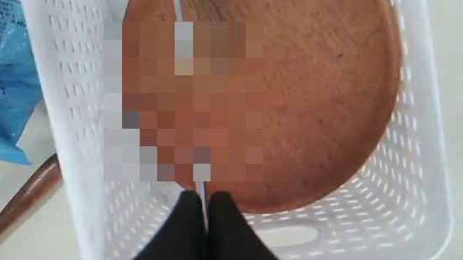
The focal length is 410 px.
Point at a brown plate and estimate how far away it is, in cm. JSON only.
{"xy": [304, 59], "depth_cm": 19.6}
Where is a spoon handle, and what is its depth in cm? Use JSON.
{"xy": [4, 217], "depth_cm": 27.0}
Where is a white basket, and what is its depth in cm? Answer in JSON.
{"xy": [63, 59], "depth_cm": 18.2}
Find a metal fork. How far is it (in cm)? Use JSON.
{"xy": [177, 7], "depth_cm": 22.4}
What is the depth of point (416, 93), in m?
0.161
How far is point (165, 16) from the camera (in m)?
0.229
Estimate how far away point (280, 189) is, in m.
0.208
